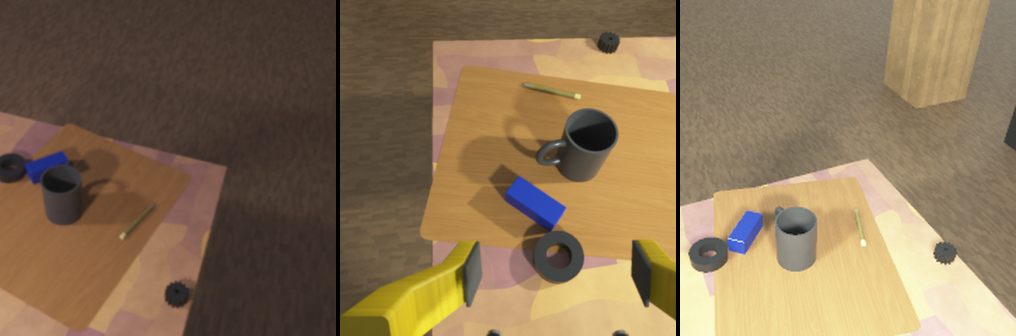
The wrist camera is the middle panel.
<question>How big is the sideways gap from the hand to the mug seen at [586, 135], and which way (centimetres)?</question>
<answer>5.0 centimetres right</answer>
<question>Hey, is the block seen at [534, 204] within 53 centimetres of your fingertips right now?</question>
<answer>yes</answer>
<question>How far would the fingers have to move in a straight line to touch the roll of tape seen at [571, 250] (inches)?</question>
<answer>9.8 inches</answer>
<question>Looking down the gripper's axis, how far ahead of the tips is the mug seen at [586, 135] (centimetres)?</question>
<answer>32.7 centimetres</answer>
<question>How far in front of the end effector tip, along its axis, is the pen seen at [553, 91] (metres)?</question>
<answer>0.398 metres</answer>
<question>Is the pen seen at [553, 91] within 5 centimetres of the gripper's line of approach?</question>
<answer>no</answer>
